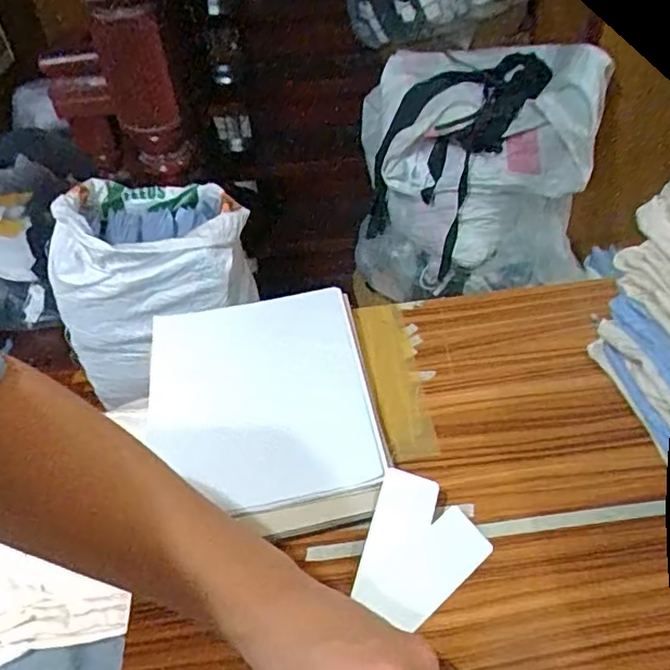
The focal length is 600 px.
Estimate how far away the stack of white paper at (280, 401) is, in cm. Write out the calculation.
Edge pixels: (144, 438), (383, 438)
Physical size ≈ 22.9 cm
Size in the image = 383 - 144 = 239 px
Depth = focal length × physical size / size in the image = 600 × 22.9 / 239 = 57.5 cm
